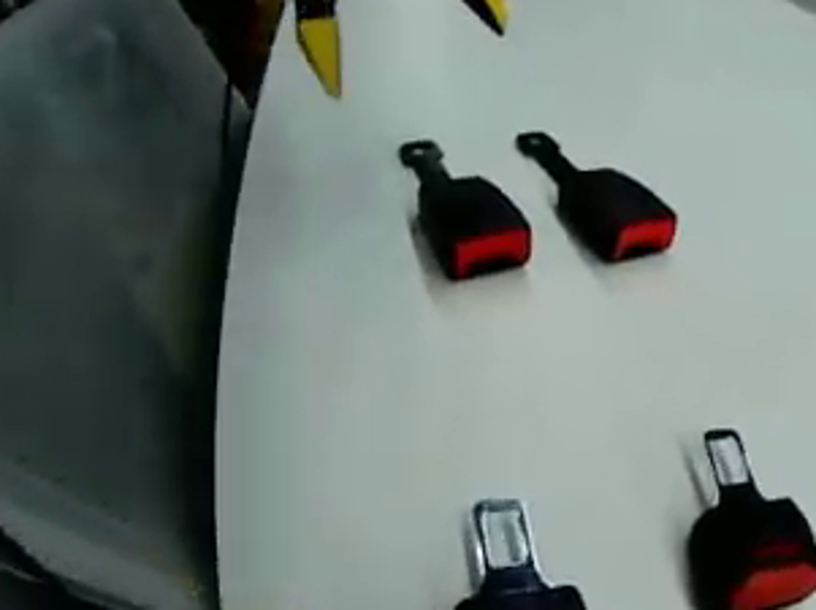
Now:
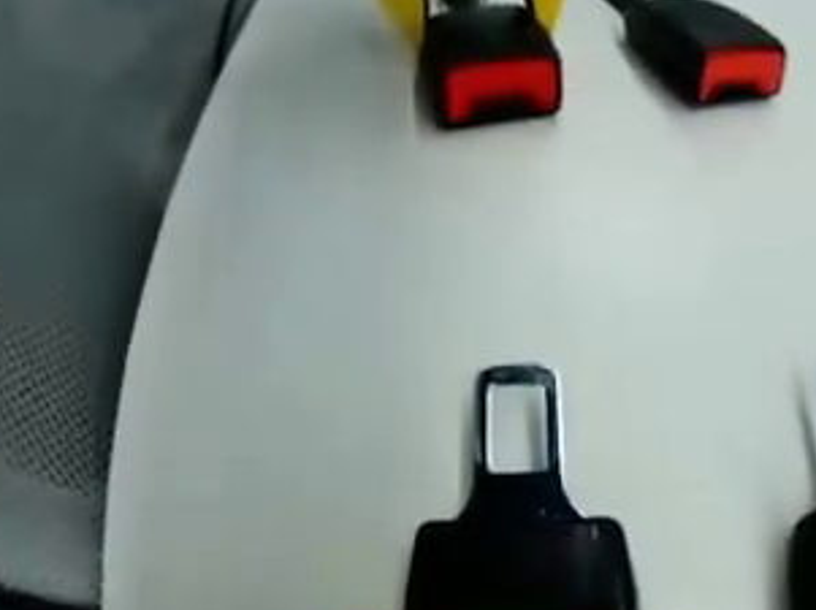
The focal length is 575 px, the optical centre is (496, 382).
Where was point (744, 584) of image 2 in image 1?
[662, 565]
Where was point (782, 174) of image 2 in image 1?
[670, 309]
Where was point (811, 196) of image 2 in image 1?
[691, 323]
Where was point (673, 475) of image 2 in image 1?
[612, 506]
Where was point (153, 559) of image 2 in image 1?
[266, 586]
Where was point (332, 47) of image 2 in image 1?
[332, 196]
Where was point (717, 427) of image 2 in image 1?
[635, 476]
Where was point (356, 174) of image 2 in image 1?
[377, 312]
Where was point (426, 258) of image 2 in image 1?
[440, 376]
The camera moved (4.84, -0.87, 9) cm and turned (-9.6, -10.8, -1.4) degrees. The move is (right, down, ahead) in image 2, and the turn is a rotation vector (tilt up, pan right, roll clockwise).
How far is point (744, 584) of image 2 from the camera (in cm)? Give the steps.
In image 1: (662, 565)
Lens distortion: too large to triangulate
Estimated depth ≈ 12.9 cm
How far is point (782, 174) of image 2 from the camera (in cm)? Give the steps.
In image 1: (670, 309)
Lens distortion: too large to triangulate
Estimated depth ≈ 19.3 cm
